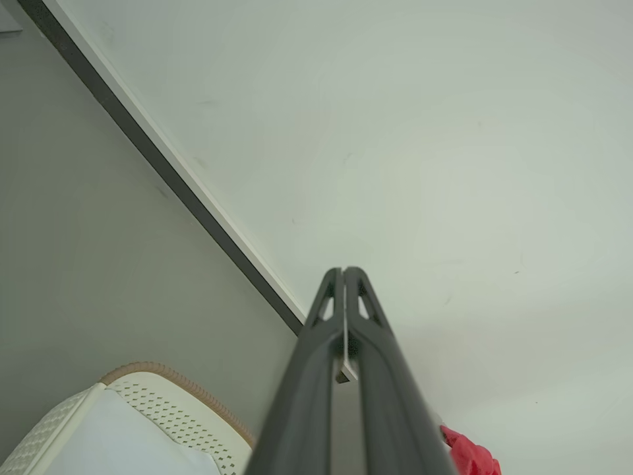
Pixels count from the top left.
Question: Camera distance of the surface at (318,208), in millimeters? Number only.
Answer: 688

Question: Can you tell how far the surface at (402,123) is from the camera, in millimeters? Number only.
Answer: 571

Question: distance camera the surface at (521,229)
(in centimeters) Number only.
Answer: 64

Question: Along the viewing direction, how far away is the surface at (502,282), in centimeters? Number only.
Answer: 71

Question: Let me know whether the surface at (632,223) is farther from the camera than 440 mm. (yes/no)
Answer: yes

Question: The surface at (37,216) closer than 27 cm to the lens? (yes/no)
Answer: no

